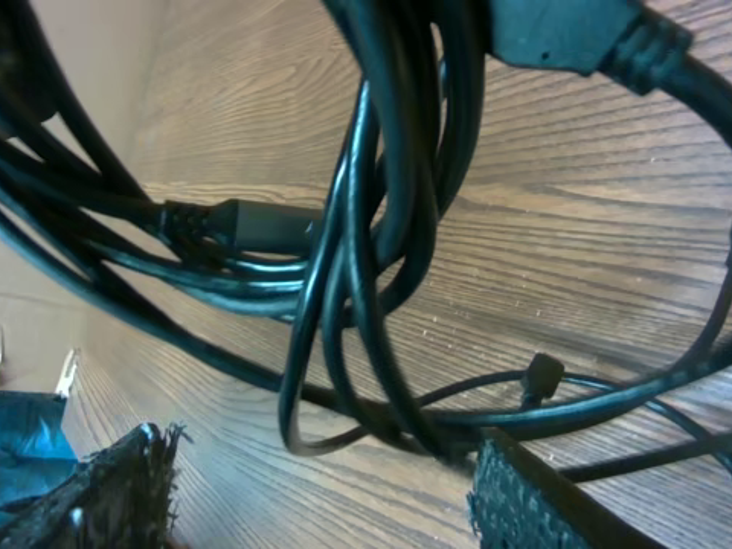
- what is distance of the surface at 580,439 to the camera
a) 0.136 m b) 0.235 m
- b) 0.235 m
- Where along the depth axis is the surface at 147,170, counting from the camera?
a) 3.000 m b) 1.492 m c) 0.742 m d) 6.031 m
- c) 0.742 m
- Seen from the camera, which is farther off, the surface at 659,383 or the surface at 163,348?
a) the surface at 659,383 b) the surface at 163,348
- b) the surface at 163,348
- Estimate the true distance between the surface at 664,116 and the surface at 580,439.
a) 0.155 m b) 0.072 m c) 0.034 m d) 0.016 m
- a) 0.155 m
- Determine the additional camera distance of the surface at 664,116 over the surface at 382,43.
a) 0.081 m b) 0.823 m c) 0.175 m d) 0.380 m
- c) 0.175 m
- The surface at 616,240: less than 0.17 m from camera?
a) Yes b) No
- b) No
